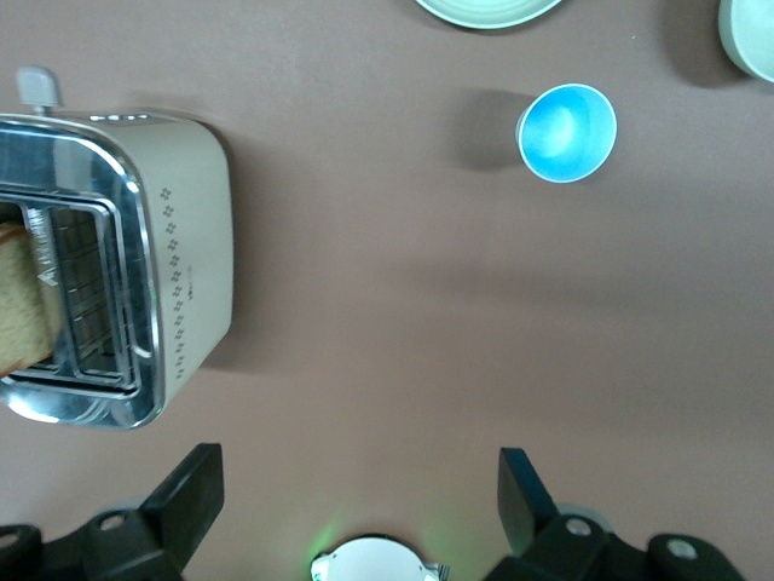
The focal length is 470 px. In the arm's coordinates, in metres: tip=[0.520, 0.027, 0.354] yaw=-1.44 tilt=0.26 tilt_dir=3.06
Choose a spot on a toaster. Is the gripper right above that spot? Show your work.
Toaster: pixel (183, 254)
Where the gripper would land: (399, 239)
Error right in the image ≈ -0.172 m
Error up in the image ≈ 0.020 m (measured parallel to the ground, though from here the point appears below the landing spot)
Image right, in the arm's axes = (cos(yaw), sin(yaw)) = (cos(-1.44), sin(-1.44)) = (0.130, -0.991)
Image up, in the arm's axes = (-sin(yaw), cos(yaw)) = (0.991, 0.130)
Move = error right · image right + error up · image up = -0.172 · (0.130, -0.991) + 0.020 · (0.991, 0.130) = (-0.003, 0.173) m
New position = tip + move = (0.520, 0.027) + (-0.003, 0.173) = (0.517, 0.200) m
Distance to move = √((-0.003)² + 0.173²) = 0.173 m
Lined up (within 0.02 m)? 0.173 ≥ 0.02, so no
